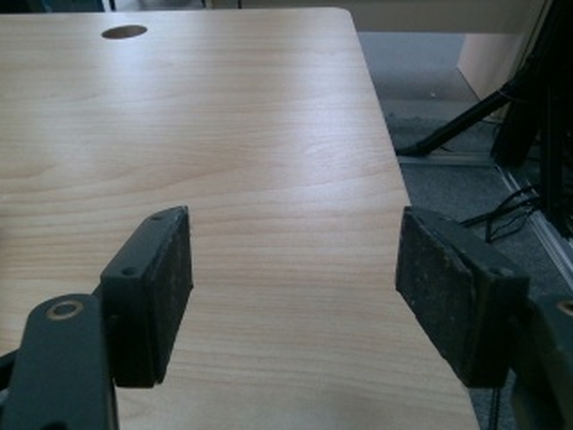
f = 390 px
Seen from the camera, point [441, 122] lies at a depth of 131.8 centimetres.
Point [389, 210] and point [135, 151] sit about 15.3 centimetres from each other.
For point [443, 103] versus point [190, 163], the deeper object is point [443, 103].
The range from the camera to point [389, 210] is 19.1 centimetres.
Relative to the camera, point [298, 393] sits at a depth of 12.6 centimetres.
The actual distance between point [298, 393] and point [190, 163] is close to 14.3 centimetres.
The camera sees point [135, 151] at a depth of 23.3 centimetres.
